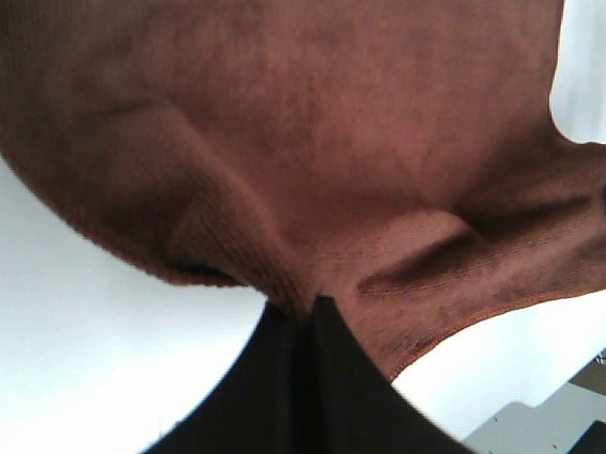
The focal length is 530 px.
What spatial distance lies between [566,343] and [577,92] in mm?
212

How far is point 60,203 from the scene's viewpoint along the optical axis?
15.4 centimetres

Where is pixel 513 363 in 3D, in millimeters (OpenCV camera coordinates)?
(151, 98, 390)

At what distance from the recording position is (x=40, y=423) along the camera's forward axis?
6.50 inches

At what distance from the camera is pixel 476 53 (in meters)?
0.282

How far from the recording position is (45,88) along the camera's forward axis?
5.69 inches

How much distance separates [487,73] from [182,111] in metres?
0.192

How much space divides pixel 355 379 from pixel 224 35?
13.5 cm

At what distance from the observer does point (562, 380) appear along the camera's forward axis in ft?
1.526

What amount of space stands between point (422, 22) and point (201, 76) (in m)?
0.127

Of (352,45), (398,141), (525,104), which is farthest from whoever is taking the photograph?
(525,104)

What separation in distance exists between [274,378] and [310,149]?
14.3cm

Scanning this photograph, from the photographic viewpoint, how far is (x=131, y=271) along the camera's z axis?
174 millimetres

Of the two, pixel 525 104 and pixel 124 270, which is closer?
pixel 124 270

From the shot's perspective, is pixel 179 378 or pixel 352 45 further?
pixel 352 45

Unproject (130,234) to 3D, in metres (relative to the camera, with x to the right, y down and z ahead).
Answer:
(-0.053, 0.002, 0.164)

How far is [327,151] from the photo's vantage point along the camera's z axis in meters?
0.223

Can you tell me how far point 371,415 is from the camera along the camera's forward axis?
0.075m

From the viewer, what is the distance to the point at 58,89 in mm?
147

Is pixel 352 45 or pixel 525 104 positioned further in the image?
pixel 525 104

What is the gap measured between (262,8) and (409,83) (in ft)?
0.304

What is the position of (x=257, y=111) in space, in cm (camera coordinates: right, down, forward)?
(-1.7, -4.3, 19.5)

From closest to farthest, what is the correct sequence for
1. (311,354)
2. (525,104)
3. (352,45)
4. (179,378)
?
(311,354) → (179,378) → (352,45) → (525,104)
